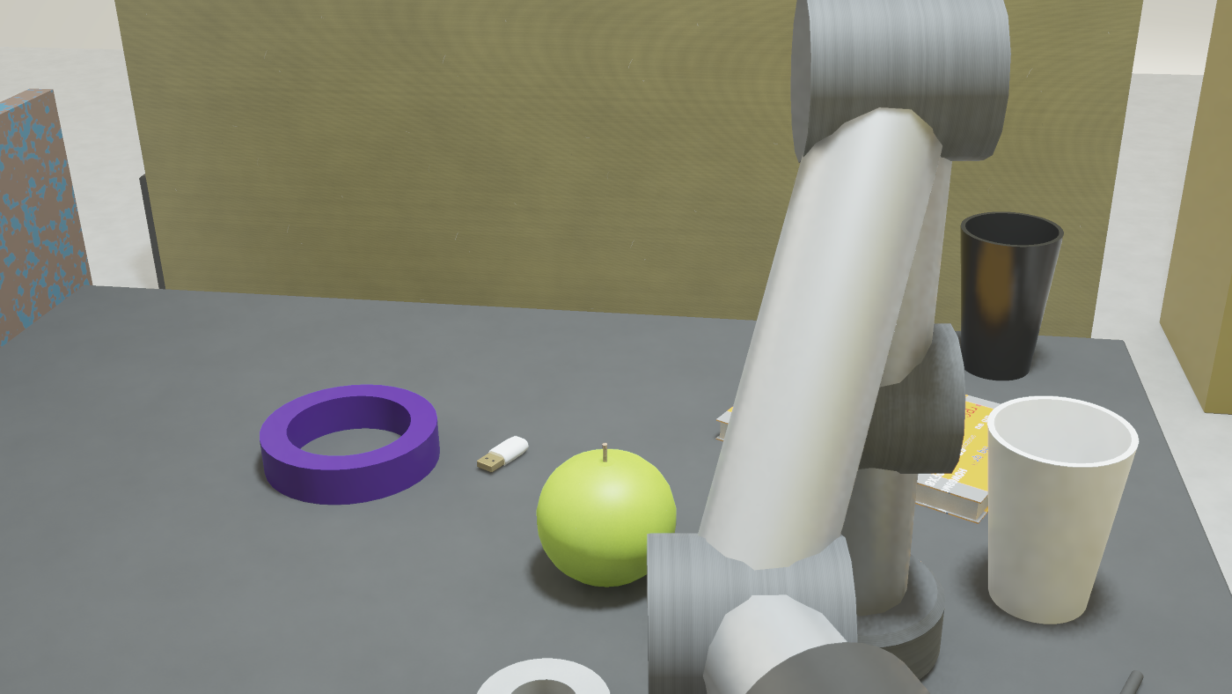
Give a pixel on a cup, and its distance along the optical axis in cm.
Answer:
[1004, 290], 87.0 cm

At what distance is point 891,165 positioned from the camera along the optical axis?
494mm

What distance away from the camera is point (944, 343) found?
0.573m

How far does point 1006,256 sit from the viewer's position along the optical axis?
0.858m

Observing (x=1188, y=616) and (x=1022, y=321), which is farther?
(x=1022, y=321)

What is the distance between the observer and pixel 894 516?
1.959 feet

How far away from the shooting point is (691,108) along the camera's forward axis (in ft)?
3.614

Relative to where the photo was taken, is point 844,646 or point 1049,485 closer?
point 844,646

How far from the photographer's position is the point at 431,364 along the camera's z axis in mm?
943

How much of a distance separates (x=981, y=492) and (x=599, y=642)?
244 mm

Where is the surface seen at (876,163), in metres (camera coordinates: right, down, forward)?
(0.098, -0.069, 0.494)

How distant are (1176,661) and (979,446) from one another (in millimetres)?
191

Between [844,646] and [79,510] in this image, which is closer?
[844,646]

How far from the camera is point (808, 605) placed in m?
0.469

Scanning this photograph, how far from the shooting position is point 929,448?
22.45 inches

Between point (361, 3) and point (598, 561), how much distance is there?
62.9cm

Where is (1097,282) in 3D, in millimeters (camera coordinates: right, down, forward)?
(406, -54, 1109)

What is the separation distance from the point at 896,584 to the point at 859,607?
2.1 cm

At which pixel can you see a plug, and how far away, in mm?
(502, 454), 809 mm
